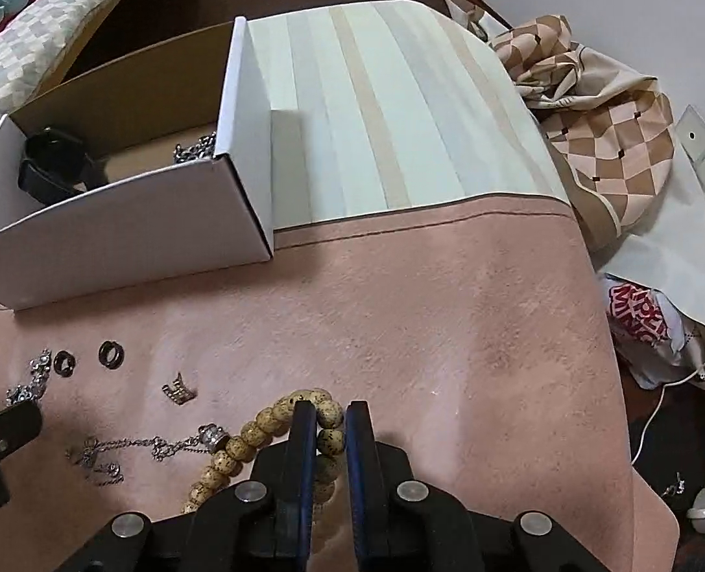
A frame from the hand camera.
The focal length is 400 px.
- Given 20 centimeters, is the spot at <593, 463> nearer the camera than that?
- yes
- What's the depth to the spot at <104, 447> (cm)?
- 14.5 centimeters
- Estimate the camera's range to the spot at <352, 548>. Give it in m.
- 0.124 meters
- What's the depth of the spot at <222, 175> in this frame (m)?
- 0.127 meters
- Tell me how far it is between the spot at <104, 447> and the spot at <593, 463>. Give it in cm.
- 21.3 centimeters
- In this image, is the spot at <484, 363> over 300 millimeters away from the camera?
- no
